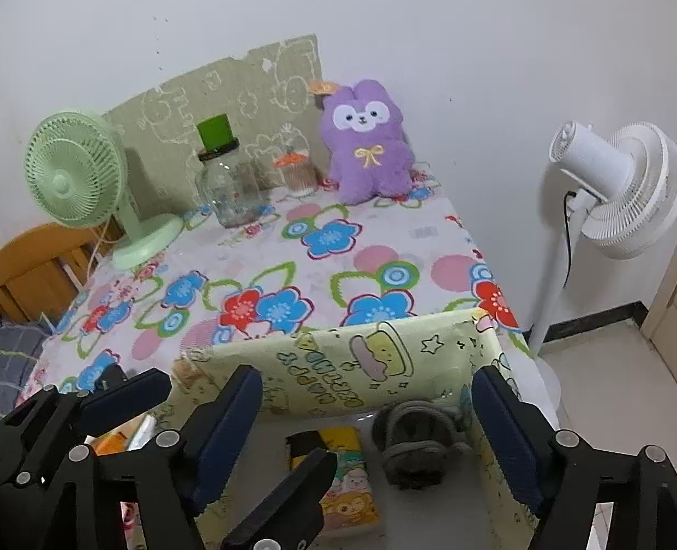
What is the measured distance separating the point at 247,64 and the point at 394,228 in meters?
0.41

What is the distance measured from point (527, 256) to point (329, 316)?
2.175ft

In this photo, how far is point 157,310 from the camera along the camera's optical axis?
0.42 metres

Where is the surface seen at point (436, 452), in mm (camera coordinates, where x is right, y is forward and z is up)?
(55, 170, -103)

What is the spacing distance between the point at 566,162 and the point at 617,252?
0.635 ft

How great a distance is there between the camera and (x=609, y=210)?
0.46m

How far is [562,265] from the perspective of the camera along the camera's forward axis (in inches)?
23.64

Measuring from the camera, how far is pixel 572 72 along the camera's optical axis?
0.48 meters

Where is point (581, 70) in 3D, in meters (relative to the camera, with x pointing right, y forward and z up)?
(0.495, 0.468, 0.439)

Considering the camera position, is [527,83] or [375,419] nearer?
[375,419]

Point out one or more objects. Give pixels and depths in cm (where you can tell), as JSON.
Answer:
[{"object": "white floor fan", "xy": [613, 193], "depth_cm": 44.5}, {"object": "wooden chair", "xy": [31, 262]}]

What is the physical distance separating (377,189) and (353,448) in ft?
1.31

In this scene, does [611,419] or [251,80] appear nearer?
[251,80]

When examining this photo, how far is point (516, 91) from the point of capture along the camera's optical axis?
52.4 centimetres

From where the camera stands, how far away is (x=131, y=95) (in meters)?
0.52

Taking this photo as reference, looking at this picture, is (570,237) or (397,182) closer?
(397,182)

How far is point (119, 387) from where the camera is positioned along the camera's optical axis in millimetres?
129

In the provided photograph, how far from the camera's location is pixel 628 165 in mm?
411
